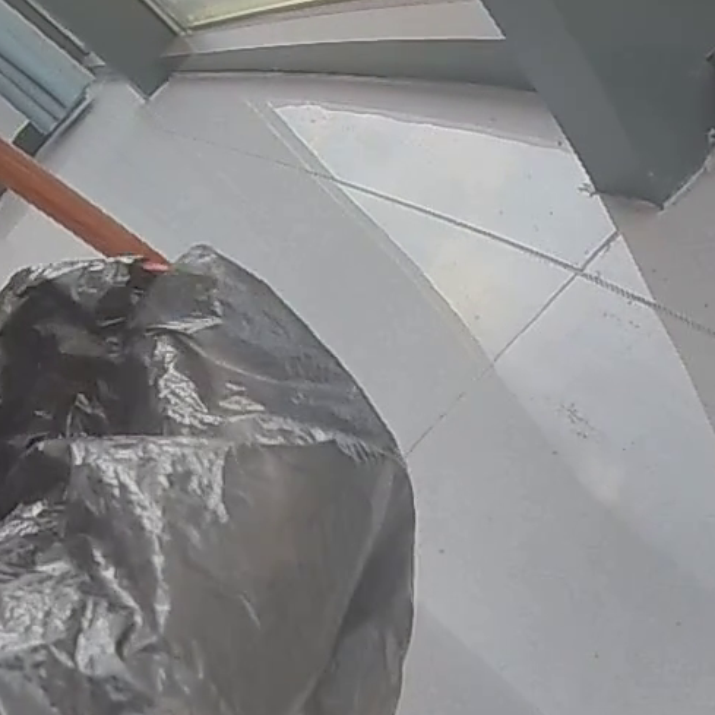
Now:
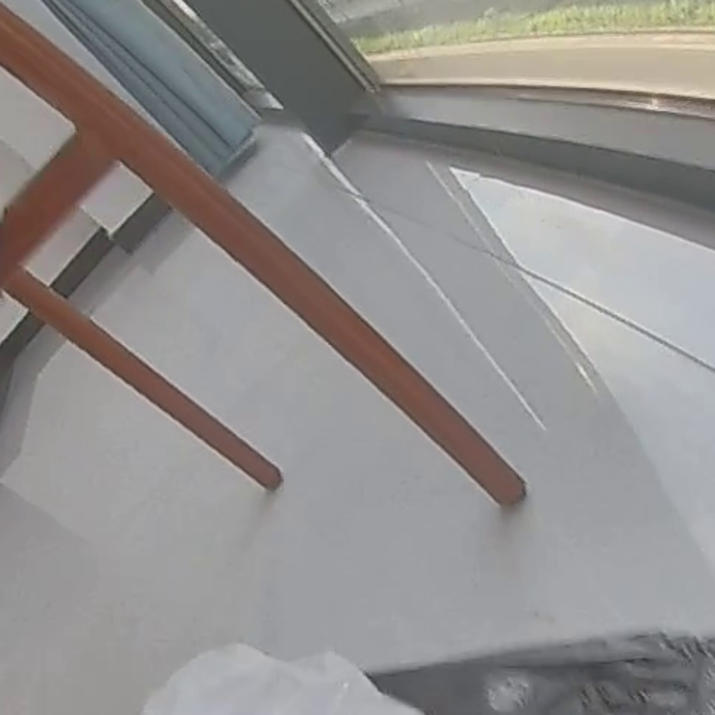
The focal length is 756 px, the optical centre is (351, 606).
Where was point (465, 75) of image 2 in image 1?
[266, 2]
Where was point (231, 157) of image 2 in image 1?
[68, 117]
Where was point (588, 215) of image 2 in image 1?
[337, 108]
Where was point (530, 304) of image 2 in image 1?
[281, 191]
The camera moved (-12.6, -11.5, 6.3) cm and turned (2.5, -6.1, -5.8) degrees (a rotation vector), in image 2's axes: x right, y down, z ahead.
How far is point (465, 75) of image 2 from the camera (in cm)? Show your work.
Same point in image 1: (266, 2)
Lens distortion: too large to triangulate
Depth by eye ≈ 99.6 cm
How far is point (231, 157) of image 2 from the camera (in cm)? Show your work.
Same point in image 1: (68, 117)
Lens distortion: too large to triangulate
Depth by eye ≈ 197.0 cm
